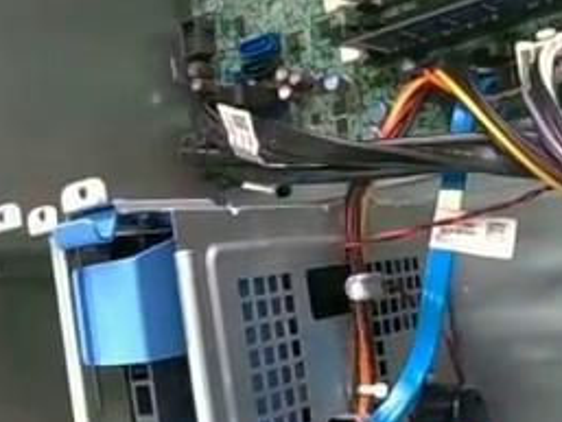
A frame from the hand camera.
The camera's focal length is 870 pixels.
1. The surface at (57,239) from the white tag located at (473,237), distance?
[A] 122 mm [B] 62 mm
A
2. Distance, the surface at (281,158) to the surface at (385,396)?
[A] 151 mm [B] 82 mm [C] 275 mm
B
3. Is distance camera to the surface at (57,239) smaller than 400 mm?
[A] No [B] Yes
B
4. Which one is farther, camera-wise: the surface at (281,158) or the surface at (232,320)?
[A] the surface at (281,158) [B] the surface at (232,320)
A
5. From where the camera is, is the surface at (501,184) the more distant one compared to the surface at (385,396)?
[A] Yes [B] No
A
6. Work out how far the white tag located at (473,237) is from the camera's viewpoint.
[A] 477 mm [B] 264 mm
B
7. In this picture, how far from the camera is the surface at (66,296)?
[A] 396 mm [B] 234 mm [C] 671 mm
B
